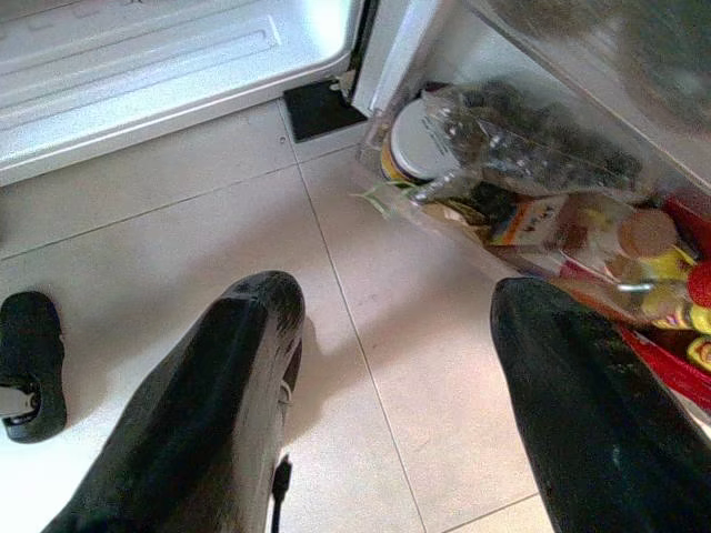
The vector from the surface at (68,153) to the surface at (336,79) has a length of 36.0 centimetres.
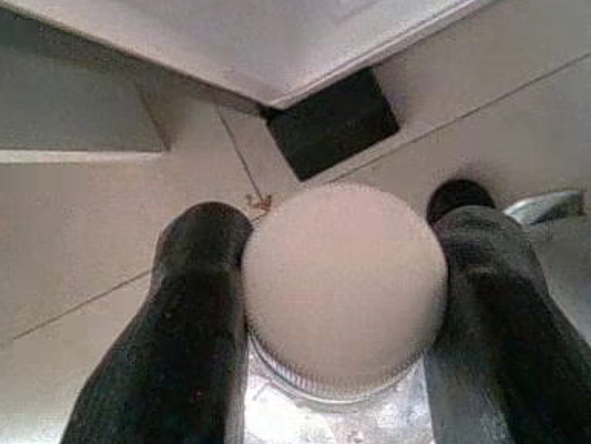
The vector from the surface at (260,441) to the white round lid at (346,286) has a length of 4.2 centimetres.
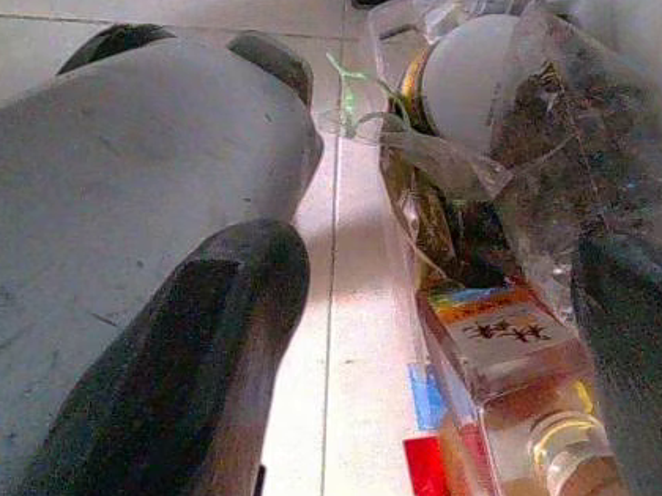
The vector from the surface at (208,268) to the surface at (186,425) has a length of 2.2 centimetres.
